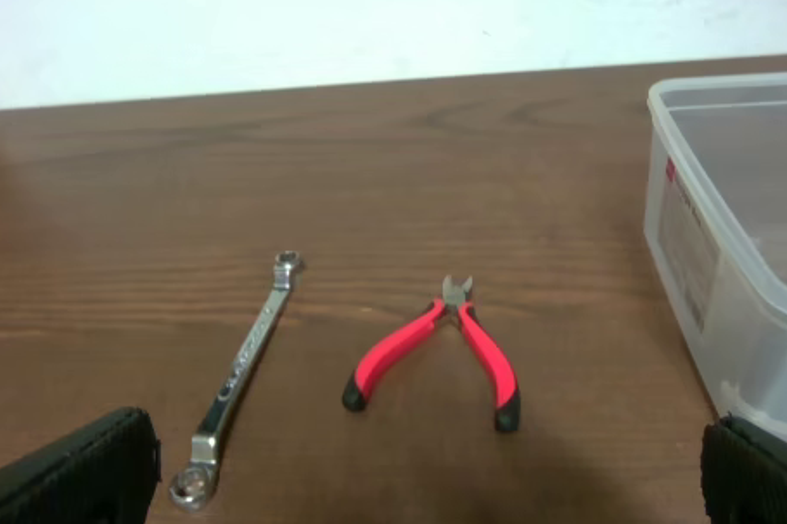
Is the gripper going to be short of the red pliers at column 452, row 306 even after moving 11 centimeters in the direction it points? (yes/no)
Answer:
yes
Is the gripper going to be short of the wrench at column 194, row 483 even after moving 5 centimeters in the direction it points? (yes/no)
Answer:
yes
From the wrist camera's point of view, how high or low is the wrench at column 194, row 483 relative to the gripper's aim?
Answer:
down by 14 centimeters
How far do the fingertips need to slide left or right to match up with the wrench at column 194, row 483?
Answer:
left by 11 centimeters
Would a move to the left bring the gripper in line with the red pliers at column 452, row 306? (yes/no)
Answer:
no
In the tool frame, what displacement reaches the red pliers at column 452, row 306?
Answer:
right by 1 centimeter, down by 10 centimeters and forward by 21 centimeters
